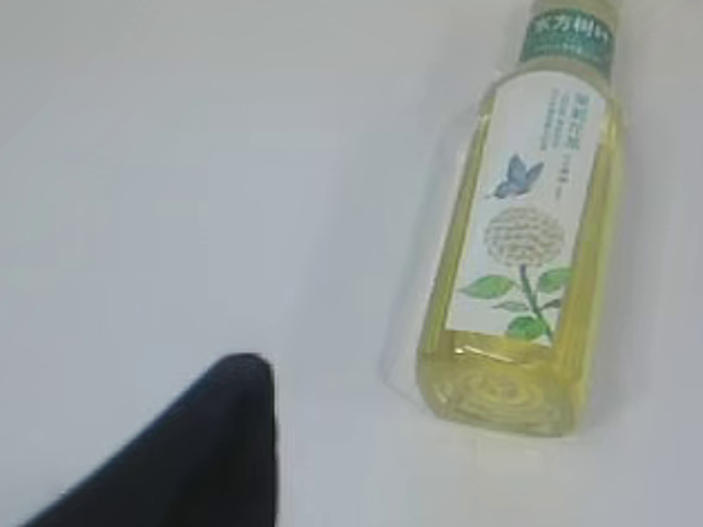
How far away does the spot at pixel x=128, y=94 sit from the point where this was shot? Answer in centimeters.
roughly 51.9 centimetres
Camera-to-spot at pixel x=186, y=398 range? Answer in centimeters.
roughly 11.0 centimetres
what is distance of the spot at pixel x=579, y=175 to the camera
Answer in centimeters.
roughly 40.0 centimetres
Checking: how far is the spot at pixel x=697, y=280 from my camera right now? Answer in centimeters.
roughly 44.0 centimetres
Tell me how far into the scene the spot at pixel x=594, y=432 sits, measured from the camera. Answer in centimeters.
roughly 41.5 centimetres
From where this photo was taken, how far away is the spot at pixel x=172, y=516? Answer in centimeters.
roughly 9.3 centimetres
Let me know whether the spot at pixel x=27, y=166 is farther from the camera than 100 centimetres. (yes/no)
no
